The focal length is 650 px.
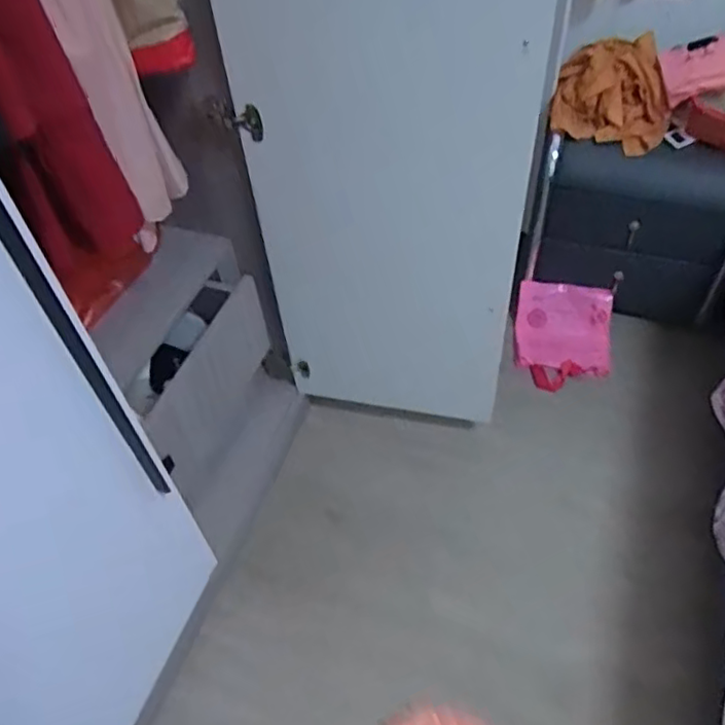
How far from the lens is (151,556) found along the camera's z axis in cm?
109.6

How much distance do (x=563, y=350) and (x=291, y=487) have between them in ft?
2.357

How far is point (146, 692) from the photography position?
1121 mm

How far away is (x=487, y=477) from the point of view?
1.538 meters

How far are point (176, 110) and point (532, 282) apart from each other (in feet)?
3.111

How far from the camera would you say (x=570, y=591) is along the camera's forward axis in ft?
4.503

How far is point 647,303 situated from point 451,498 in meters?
0.651

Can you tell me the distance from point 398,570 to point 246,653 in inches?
14.33

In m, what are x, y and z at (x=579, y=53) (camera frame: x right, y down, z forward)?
(0.480, -0.682, 1.423)

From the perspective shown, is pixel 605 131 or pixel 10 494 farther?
pixel 605 131

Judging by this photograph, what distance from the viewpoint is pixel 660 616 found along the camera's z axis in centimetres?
128.9

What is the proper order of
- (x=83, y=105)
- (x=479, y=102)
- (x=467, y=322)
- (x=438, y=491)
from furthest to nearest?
1. (x=438, y=491)
2. (x=467, y=322)
3. (x=479, y=102)
4. (x=83, y=105)

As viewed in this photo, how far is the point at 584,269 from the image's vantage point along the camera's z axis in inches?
61.07

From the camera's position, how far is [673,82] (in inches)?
50.39

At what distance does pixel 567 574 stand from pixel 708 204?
0.841 m

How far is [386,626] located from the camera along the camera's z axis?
1408mm

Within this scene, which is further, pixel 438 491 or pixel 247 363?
pixel 438 491

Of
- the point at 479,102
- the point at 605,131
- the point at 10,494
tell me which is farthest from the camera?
the point at 605,131

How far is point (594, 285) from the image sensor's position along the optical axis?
1.561 metres

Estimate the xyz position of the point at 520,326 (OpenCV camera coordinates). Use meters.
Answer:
(0.387, -0.088, 1.582)

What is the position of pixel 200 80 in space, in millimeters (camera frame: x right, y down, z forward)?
(-236, -409, 942)

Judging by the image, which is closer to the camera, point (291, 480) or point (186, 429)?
point (186, 429)

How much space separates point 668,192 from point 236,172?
918mm
